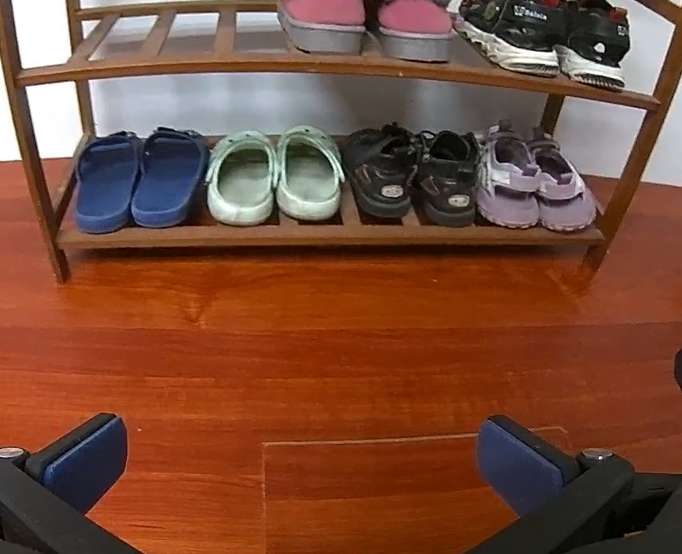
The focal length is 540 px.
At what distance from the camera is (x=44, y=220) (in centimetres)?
50.6

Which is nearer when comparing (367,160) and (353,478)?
(353,478)

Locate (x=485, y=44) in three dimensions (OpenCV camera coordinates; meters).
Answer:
(0.157, -0.248, 0.537)

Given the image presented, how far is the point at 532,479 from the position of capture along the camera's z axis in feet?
0.352

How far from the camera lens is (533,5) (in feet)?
1.519

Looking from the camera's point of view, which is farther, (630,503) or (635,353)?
(635,353)

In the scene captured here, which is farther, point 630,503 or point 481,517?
point 481,517

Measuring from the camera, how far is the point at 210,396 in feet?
1.594

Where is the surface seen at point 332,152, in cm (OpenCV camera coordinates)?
(-0.9, -14.5, 62.8)

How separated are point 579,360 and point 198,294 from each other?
430 millimetres

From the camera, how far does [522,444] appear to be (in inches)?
4.50

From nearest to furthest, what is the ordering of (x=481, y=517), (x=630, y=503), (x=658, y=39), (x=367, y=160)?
(x=630, y=503) → (x=481, y=517) → (x=367, y=160) → (x=658, y=39)

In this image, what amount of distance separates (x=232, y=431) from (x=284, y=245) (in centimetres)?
25.9

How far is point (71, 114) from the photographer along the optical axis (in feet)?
2.343

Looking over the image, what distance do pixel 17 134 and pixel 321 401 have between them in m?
0.384

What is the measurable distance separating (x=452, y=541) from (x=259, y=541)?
15.7 cm

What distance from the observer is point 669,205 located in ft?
2.843

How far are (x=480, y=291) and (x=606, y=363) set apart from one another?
17.5cm

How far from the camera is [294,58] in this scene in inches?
17.97

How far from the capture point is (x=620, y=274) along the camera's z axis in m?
0.697

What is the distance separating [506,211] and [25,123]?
53.7 cm

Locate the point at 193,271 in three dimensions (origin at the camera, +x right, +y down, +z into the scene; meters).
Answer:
(-0.166, -0.007, 0.604)

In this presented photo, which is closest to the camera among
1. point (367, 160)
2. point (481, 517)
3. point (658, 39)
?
point (481, 517)
